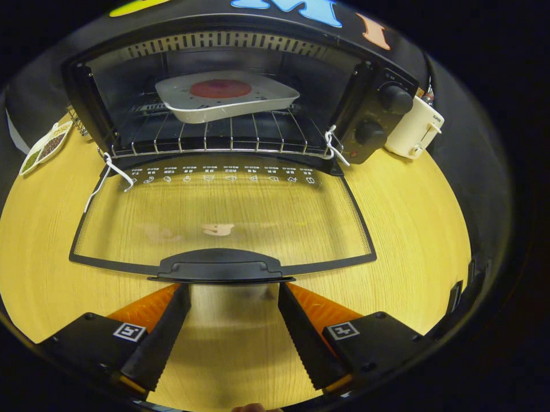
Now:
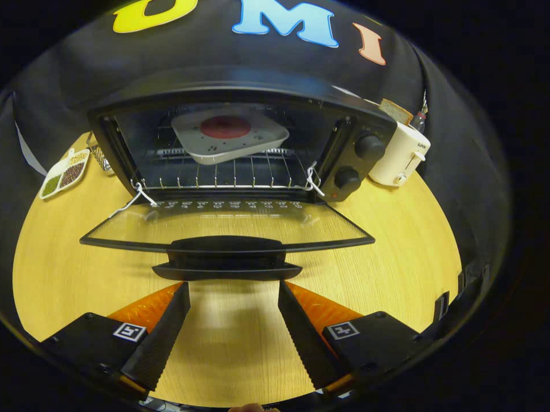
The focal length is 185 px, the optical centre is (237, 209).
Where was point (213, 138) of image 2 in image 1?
[205, 98]
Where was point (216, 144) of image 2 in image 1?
[208, 103]
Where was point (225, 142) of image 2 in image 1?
[219, 101]
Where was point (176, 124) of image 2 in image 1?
[162, 87]
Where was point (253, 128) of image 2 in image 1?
[254, 89]
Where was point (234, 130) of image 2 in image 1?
[232, 90]
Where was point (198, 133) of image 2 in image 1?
[187, 94]
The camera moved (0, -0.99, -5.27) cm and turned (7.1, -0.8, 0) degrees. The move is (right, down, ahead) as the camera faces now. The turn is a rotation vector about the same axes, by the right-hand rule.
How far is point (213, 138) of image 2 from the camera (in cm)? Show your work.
Same point in image 1: (205, 98)
Lens distortion: too large to triangulate
Depth by eye ≈ 23.7 cm
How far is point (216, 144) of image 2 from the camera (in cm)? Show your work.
Same point in image 1: (208, 103)
Lens distortion: too large to triangulate
Depth by eye ≈ 22.5 cm
